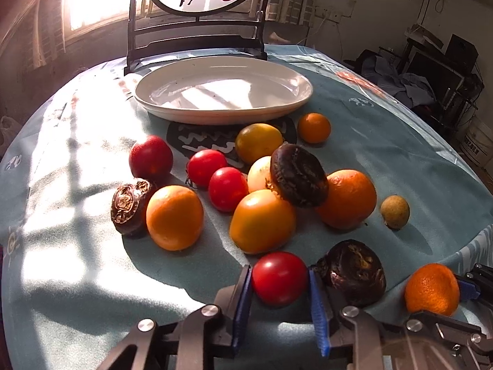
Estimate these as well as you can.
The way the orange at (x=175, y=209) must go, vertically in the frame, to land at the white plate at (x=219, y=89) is up.
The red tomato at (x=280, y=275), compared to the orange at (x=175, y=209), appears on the right side in the image.
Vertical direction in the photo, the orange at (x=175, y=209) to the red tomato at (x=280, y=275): down.
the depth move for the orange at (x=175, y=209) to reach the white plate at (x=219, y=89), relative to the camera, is farther
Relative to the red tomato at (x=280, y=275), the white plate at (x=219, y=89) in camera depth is farther.
